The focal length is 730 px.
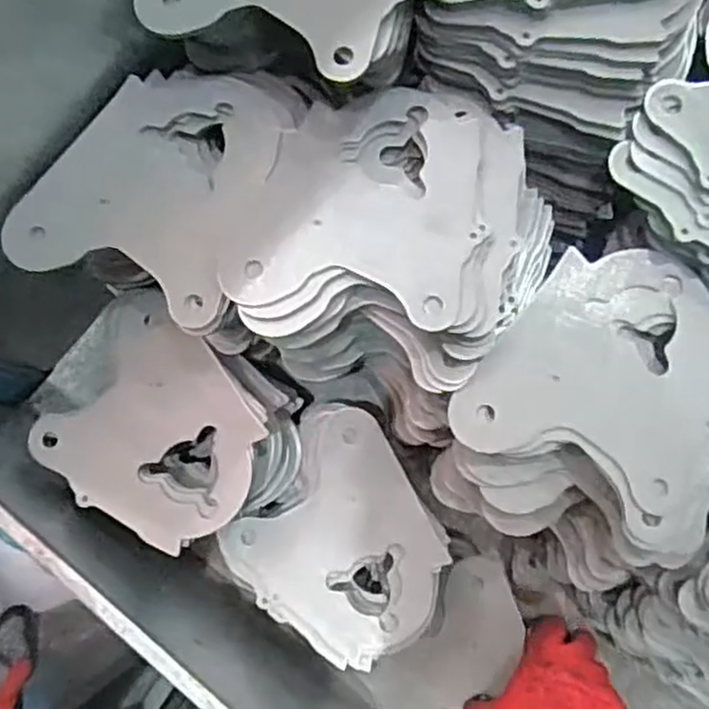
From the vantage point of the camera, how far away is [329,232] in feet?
1.35

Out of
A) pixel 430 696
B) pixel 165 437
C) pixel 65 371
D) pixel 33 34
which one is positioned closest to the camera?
pixel 33 34

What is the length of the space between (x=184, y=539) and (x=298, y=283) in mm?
181

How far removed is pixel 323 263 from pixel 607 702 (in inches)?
13.32

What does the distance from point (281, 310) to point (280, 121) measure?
4.83 inches

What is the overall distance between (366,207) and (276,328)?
0.284 ft

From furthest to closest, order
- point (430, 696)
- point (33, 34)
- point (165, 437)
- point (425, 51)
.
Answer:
point (430, 696) > point (165, 437) > point (425, 51) > point (33, 34)

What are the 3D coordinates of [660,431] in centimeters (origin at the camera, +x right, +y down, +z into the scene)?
(17.0, 4.3, 40.4)

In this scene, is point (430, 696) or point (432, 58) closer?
point (432, 58)

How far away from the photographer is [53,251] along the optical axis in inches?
16.69

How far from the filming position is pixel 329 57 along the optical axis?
15.30 inches

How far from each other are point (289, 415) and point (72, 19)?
0.29 m

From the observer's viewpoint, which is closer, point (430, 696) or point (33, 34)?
point (33, 34)

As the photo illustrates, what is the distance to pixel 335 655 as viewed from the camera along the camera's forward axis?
48.8 cm

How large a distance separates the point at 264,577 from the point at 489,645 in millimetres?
175

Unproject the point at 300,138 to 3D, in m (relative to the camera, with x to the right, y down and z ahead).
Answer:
(-0.032, -0.129, 0.433)

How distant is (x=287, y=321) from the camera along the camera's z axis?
0.40m

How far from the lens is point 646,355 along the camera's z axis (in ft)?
1.38

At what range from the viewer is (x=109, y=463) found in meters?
0.47

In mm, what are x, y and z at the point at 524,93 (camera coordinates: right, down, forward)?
(99, -152, 423)

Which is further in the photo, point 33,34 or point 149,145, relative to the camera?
point 149,145

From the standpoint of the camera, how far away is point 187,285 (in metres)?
0.41

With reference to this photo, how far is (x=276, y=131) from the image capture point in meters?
0.43
